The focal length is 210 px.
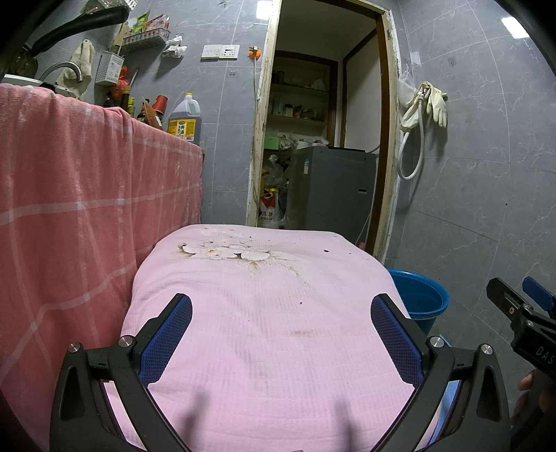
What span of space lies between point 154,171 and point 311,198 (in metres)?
1.070

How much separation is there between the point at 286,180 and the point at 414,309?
60.86 inches

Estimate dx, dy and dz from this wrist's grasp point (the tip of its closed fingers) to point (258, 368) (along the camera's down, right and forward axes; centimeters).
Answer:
(8.3, -1.8, 3.1)

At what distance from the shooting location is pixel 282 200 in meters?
1.930

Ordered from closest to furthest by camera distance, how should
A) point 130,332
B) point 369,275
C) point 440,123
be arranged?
point 130,332
point 369,275
point 440,123

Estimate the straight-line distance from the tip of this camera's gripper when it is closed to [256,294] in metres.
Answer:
0.147

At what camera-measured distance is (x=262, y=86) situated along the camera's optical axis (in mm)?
788

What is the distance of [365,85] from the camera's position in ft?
4.621

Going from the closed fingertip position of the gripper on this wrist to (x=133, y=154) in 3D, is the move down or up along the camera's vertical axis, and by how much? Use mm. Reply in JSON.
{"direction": "up", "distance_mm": 167}

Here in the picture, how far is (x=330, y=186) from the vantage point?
52.48 inches

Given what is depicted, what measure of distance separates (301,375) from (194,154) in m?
0.697

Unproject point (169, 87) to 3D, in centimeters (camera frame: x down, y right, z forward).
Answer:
(-66.8, -50.0, 70.6)

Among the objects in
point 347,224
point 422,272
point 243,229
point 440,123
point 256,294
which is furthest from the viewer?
point 347,224

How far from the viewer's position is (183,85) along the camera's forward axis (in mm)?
716

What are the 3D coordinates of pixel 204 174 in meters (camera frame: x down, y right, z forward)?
(-0.258, -0.323, 0.856)

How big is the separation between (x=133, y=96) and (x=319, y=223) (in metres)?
1.340

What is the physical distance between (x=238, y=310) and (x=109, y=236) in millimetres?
210

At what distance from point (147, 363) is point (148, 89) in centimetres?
111.6

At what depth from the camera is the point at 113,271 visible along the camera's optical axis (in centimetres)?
24.2

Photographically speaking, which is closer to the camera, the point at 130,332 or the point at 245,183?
the point at 130,332

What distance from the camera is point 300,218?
148.1cm

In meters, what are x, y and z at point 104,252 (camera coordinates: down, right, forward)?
(0.025, -0.239, 0.218)

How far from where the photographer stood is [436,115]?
0.641 metres

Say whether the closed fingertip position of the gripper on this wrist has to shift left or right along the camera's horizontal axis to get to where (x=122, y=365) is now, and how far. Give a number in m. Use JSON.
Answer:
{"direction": "left", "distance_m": 0.055}

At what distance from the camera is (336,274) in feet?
1.115

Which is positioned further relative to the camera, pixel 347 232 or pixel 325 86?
pixel 325 86

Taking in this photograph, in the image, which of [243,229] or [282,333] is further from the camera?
[243,229]
